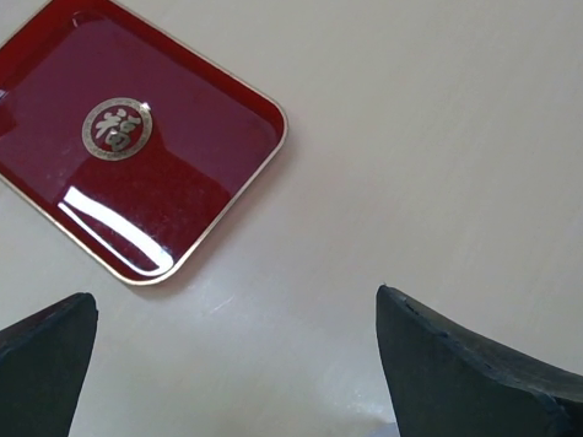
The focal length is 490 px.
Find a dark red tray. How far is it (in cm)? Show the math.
Position in the image: (122, 134)
Edges: (39, 210), (181, 43)
Size in pixels = sqrt((181 - 39)^2 + (210 - 43)^2) = 219 px
Real size: about 17.0 cm
Depth = focal length * real size / size in pixels = 490 * 17.0 / 219 = 38.0 cm
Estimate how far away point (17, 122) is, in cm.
38.2
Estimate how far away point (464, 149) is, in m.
0.351
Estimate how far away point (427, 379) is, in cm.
10.5
